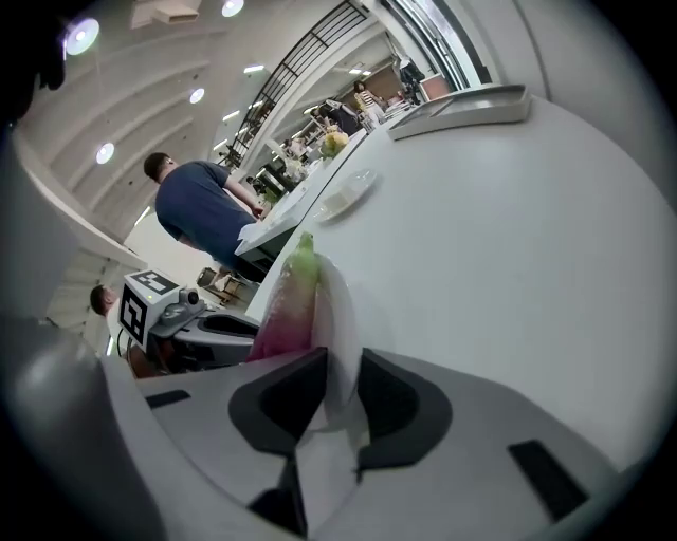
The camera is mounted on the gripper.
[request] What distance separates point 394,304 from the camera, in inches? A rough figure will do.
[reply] 5 inches
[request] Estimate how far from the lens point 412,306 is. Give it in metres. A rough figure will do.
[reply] 0.11 metres
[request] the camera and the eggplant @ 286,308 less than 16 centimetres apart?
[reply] Yes
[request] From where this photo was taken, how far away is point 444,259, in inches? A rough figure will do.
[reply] 4 inches
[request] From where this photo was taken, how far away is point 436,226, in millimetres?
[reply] 131 millimetres
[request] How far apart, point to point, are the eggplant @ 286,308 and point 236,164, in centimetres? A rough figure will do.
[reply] 691 centimetres
